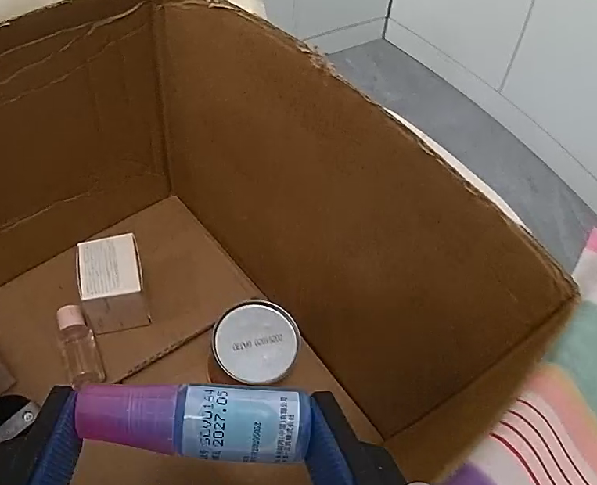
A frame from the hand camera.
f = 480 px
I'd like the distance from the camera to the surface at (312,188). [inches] It's roughly 10.1 inches from the lens.
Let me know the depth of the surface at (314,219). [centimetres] Roughly 26.8 centimetres from the viewpoint.
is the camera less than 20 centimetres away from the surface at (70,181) no
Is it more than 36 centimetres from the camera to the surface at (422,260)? no
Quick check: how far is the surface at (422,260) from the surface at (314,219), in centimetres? Straight line: 7.6 centimetres.
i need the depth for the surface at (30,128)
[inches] 11.0 inches.
